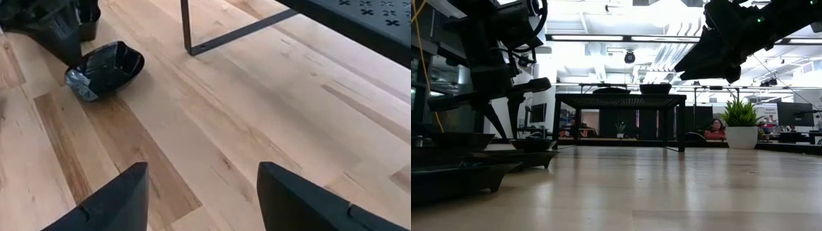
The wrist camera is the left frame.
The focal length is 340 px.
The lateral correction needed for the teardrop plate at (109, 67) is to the left.
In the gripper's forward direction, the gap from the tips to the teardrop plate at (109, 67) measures 271 millimetres.
